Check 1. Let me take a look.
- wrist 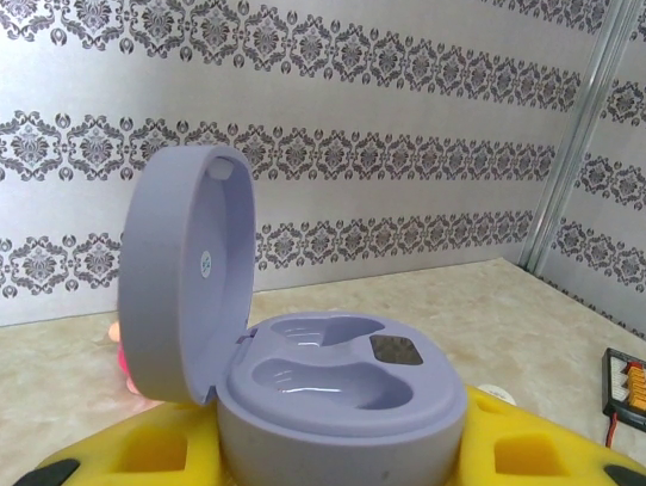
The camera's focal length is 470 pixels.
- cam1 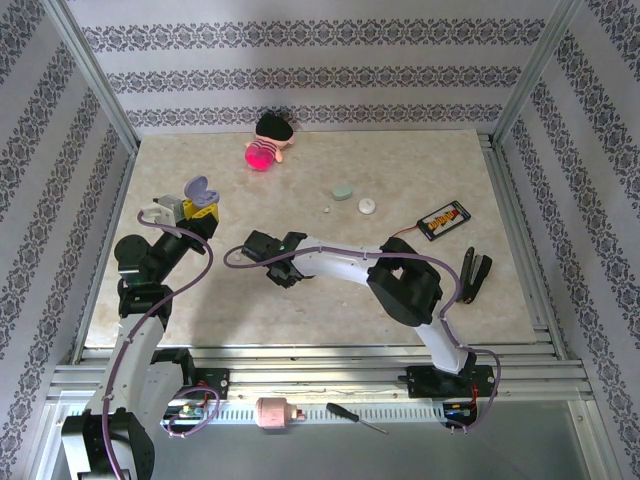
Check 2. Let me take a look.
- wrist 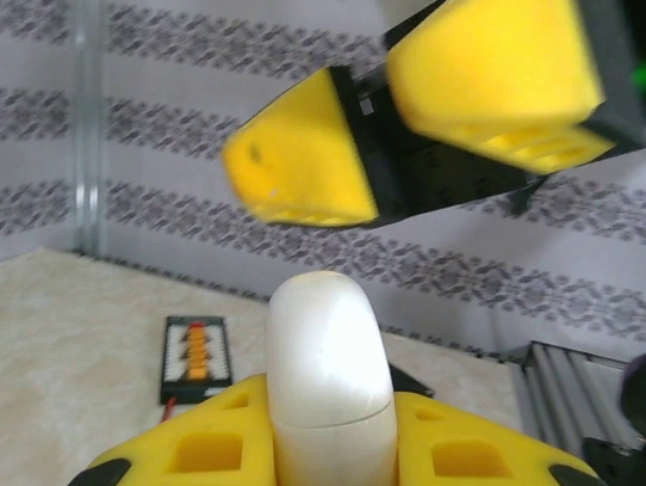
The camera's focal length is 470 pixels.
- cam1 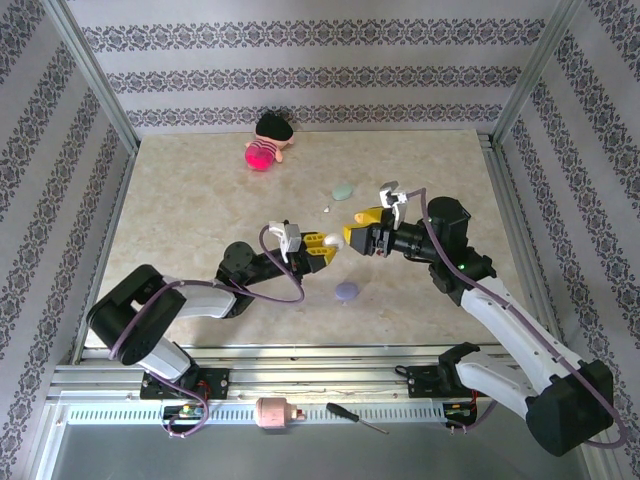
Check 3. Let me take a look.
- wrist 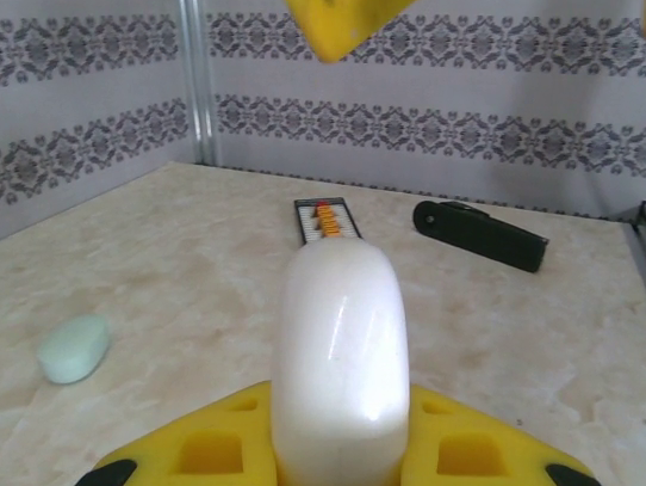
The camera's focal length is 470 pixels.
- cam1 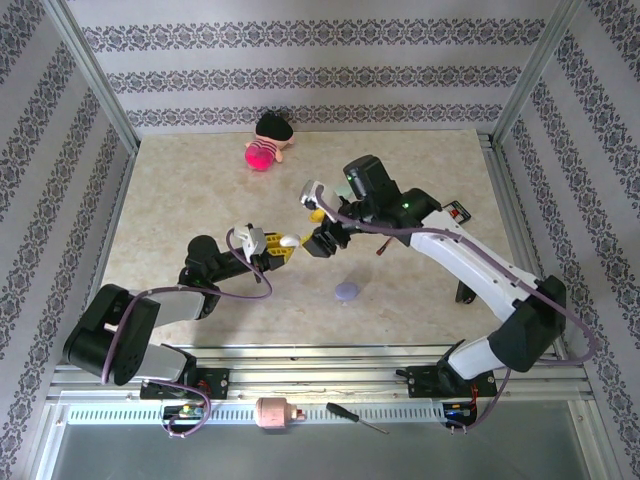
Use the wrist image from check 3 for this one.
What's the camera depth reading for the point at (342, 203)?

61.0 cm, roughly.

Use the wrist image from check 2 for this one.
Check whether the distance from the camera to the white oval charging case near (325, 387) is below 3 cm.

nope

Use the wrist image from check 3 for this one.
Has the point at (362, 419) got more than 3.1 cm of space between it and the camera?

yep

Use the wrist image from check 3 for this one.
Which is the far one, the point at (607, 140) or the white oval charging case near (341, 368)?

Probably the point at (607, 140).

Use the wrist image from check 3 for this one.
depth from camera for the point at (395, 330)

The point at (395, 330) sits about 6.9 cm away.

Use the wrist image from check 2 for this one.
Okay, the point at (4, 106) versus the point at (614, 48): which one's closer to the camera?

The point at (614, 48) is in front.

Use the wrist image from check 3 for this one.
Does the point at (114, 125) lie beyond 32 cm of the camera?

yep

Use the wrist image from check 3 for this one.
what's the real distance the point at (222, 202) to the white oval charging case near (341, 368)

Roughly 62.3 cm in a straight line.

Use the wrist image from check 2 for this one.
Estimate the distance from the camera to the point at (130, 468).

The camera is 6.2 cm from the point at (130, 468).

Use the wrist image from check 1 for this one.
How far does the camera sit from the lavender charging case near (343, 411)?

Looks like 6.2 cm.

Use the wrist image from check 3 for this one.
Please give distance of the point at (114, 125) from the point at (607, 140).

It's about 71.1 cm.

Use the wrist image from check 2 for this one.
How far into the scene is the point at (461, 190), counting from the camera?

I'd say 16.8 cm.

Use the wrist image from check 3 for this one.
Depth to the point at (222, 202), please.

I'd say 66.5 cm.

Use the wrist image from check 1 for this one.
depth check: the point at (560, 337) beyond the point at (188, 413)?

yep

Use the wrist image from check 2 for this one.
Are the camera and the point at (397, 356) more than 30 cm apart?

yep

